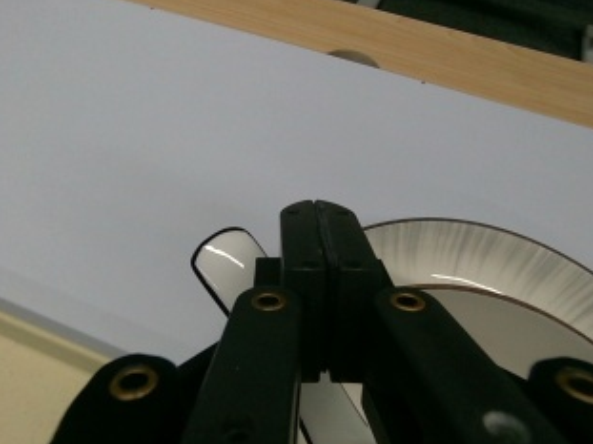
What distance separates the saucer at (492, 258) from the camera?

181 mm, roughly.

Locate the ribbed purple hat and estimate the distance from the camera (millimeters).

I can't spot any ribbed purple hat.

